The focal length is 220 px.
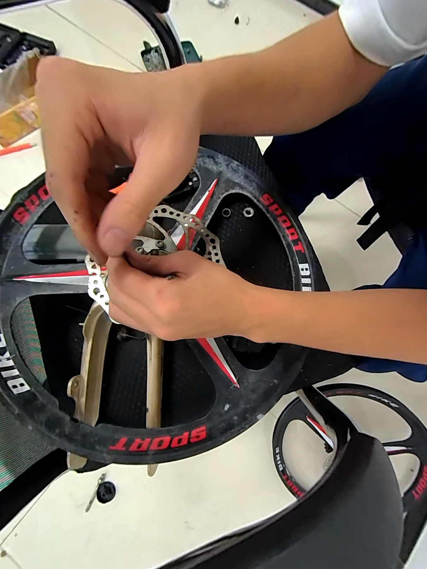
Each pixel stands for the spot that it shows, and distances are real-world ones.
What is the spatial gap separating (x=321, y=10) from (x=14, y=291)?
1.75 meters

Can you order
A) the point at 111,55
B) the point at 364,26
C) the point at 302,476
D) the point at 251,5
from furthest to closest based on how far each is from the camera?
1. the point at 251,5
2. the point at 111,55
3. the point at 302,476
4. the point at 364,26

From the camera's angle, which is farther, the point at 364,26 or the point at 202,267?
the point at 364,26

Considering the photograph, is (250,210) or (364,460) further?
(250,210)

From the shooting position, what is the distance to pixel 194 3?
1177 millimetres

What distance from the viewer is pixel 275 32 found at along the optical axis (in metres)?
1.12

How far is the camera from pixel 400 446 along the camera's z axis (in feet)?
1.83

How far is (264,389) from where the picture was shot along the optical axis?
0.25 m

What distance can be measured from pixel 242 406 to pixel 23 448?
290 millimetres

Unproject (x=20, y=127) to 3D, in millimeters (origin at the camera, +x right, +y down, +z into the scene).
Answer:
(-754, -612, 910)

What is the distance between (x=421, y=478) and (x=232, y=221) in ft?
2.79

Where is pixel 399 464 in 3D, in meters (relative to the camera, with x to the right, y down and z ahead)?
(0.627, 0.605, 0.678)

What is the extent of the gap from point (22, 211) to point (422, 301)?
46.2 cm

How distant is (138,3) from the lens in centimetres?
25.6

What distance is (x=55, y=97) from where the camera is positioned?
10.5 cm

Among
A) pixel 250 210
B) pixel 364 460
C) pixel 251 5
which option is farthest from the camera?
pixel 251 5

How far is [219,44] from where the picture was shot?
113.2cm

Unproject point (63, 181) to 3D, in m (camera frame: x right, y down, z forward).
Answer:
(-0.075, -0.051, 0.114)

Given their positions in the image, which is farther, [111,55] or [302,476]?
[111,55]

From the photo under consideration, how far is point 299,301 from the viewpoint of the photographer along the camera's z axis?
7.52 inches

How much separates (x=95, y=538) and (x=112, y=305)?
0.89 m

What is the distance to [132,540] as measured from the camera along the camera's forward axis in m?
0.59

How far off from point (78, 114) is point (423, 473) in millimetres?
971
